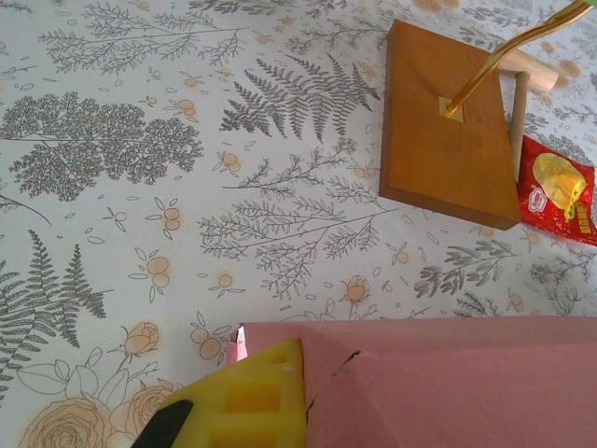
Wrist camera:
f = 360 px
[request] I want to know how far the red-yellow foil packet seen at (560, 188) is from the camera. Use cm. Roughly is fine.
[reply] 33 centimeters.
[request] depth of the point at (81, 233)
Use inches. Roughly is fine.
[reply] 9 inches.
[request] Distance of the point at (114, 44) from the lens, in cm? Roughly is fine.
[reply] 30 centimeters.
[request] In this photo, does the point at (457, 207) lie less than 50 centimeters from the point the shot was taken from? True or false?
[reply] True.
